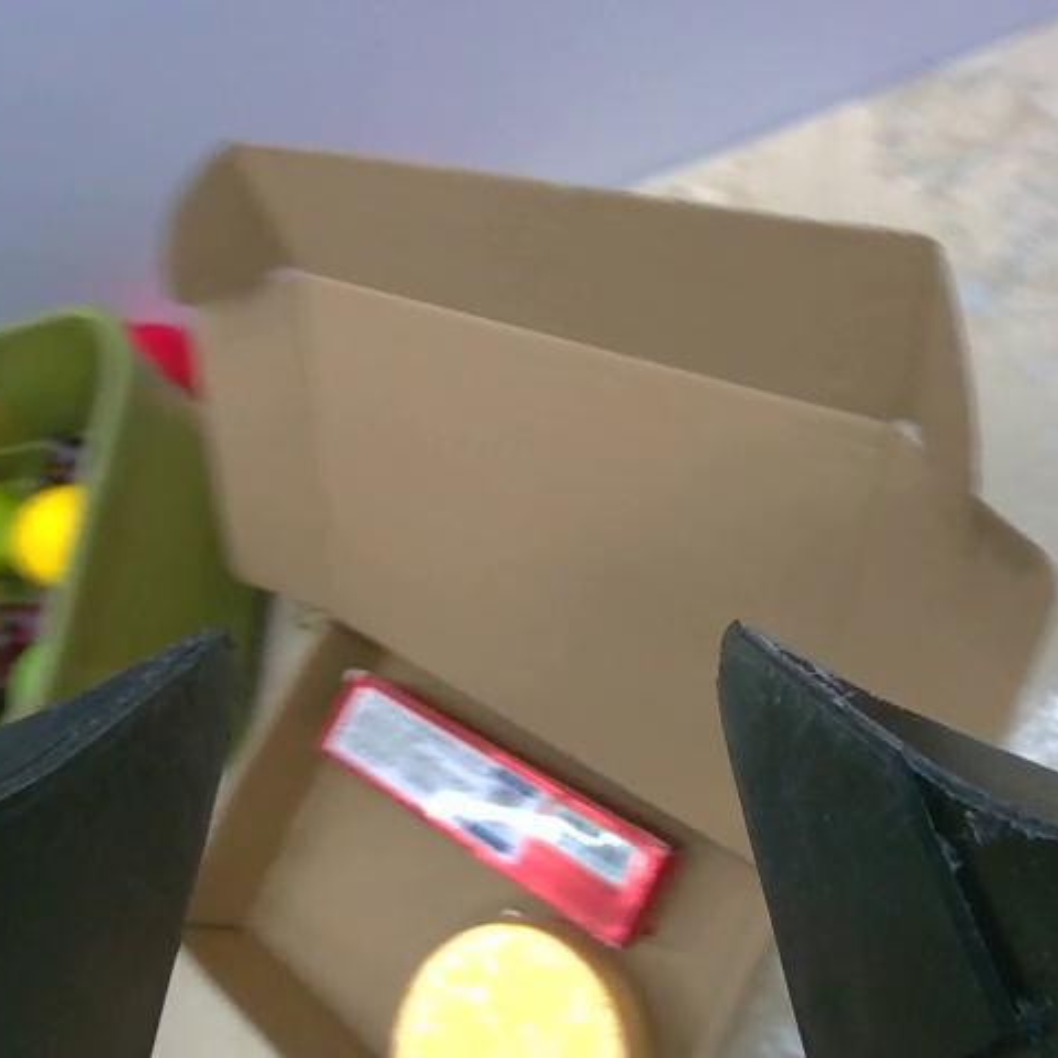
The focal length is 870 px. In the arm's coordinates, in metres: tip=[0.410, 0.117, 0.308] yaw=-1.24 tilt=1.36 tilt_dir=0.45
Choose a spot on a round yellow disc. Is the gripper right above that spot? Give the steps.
Round yellow disc: pixel (510, 990)
Spot straight below the gripper: (789, 838)
Gap right in the image ≈ -0.117 m
Gap up in the image ≈ -0.061 m
Image right, in the arm's axes = (cos(yaw), sin(yaw)) = (cos(-1.24), sin(-1.24)) = (0.325, -0.946)
Image up, in the arm's axes = (-sin(yaw), cos(yaw)) = (0.946, 0.325)
Move = gap right × image right + gap up × image up = -0.117 × (0.325, -0.946) + (-0.061) × (0.946, 0.325) = (-0.096, 0.091) m
Target = tip + move = (0.410, 0.117) + (-0.096, 0.091) = (0.314, 0.208) m
Distance to move = √((-0.096)² + 0.091²) = 0.132 m
Lined up (within 0.02 m)? 0.132 ≥ 0.02, so no
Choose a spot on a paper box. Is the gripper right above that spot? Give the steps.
Paper box: pixel (547, 430)
Spot straight below the gripper: (789, 838)
Gap right in the image ≈ -0.034 m
Gap up in the image ≈ 0.122 m
Image right, in the arm's axes = (cos(yaw), sin(yaw)) = (cos(-1.24), sin(-1.24)) = (0.325, -0.946)
Image up, in the arm's axes = (-sin(yaw), cos(yaw)) = (0.946, 0.325)
Move = gap right × image right + gap up × image up = -0.034 × (0.325, -0.946) + 0.122 × (0.946, 0.325) = (0.104, 0.072) m
Target = tip + move = (0.410, 0.117) + (0.104, 0.072) = (0.514, 0.189) m
Distance to move = √(0.104² + 0.072²) = 0.126 m
Lined up (within 0.02 m)? 0.126 ≥ 0.02, so no
